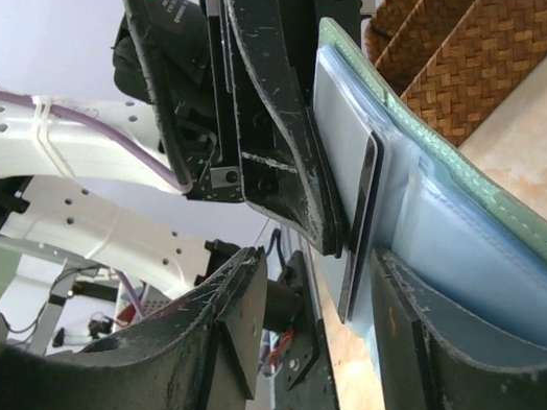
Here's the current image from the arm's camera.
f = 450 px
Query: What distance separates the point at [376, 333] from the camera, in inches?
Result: About 5.6 inches.
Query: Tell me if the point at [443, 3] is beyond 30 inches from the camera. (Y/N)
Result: N.
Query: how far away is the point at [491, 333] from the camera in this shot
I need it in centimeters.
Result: About 7.5 centimeters.
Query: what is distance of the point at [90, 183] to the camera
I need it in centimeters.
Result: About 83.0 centimeters.
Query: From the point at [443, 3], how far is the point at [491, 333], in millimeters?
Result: About 396 millimeters.
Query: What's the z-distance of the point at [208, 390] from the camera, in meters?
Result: About 0.084 meters.
